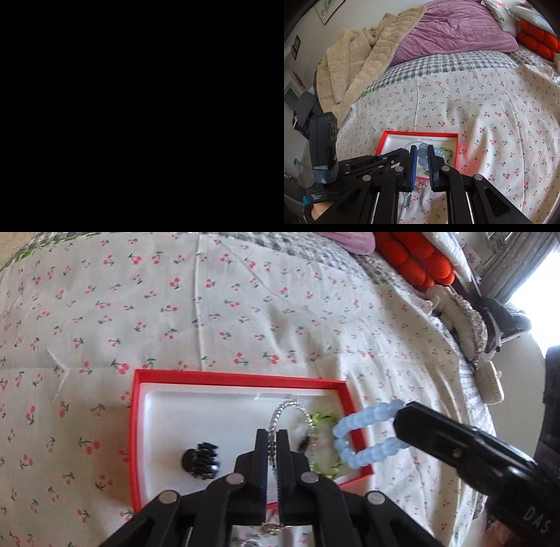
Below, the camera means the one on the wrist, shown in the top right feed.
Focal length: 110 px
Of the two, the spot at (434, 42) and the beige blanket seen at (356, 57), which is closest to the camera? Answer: It's the spot at (434, 42).
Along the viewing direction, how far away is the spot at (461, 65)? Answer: Maybe 0.342 m.
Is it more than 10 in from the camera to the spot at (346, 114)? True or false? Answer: True.
